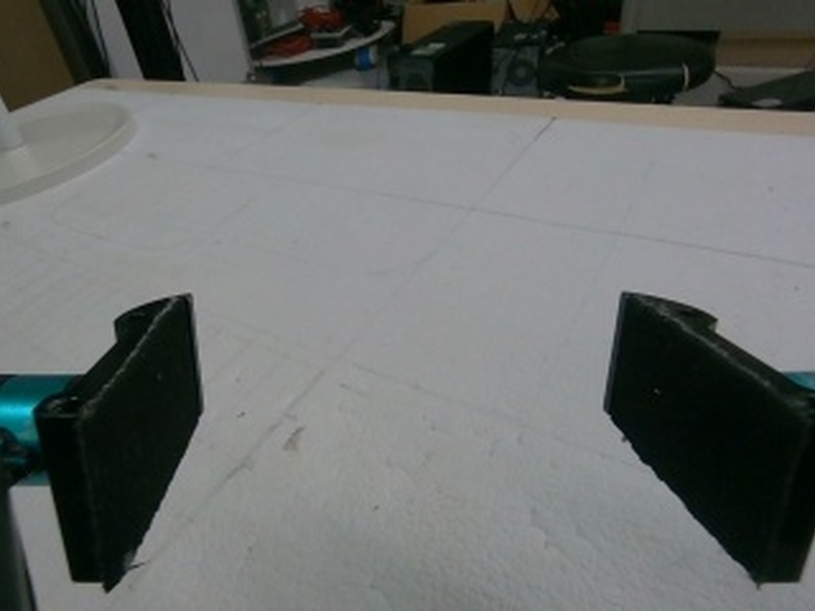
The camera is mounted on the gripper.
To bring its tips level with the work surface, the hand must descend seven centimetres.
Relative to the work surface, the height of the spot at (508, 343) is zero centimetres.
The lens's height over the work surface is fifteen centimetres.
